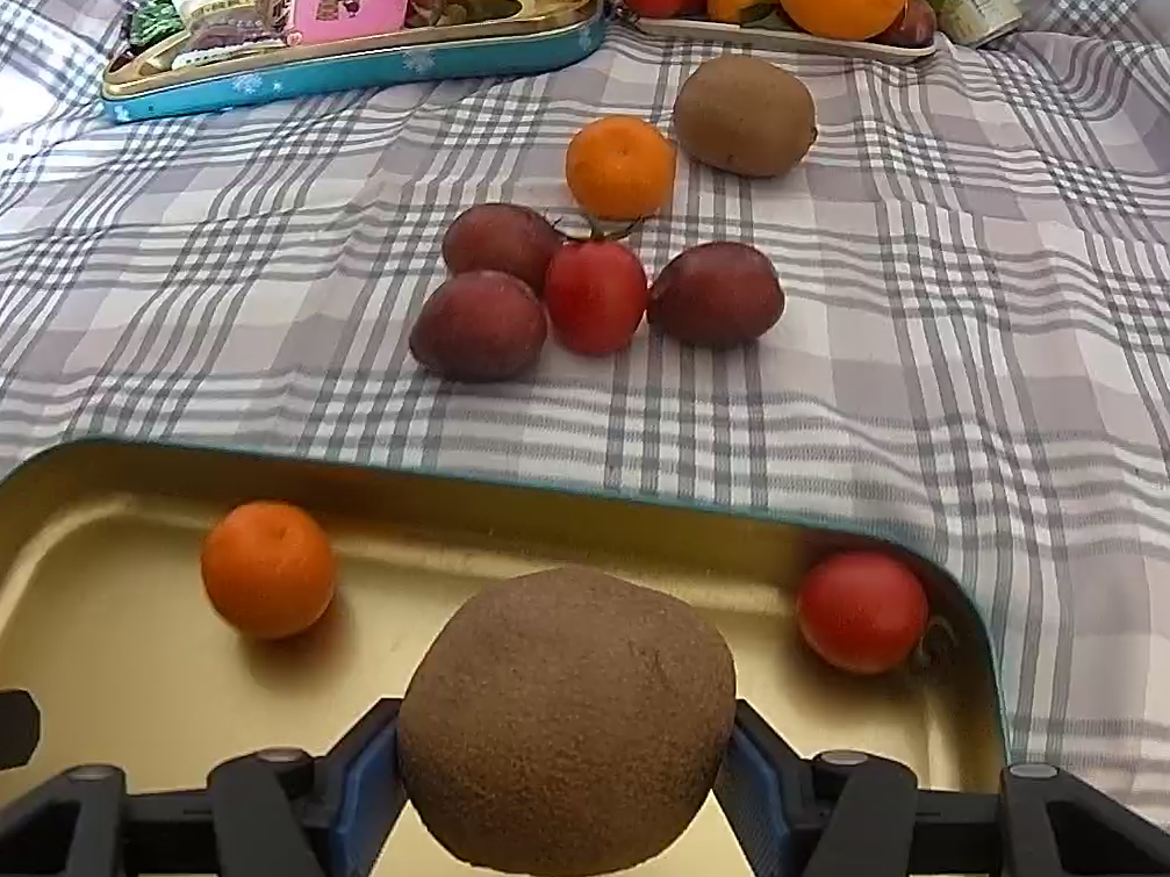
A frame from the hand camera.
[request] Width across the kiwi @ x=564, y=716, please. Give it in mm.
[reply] roughly 45 mm
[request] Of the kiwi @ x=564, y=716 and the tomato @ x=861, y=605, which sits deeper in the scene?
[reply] the tomato
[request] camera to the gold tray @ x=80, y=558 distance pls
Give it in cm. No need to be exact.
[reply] roughly 26 cm
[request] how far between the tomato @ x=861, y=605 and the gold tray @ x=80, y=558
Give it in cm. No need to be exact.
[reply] roughly 25 cm
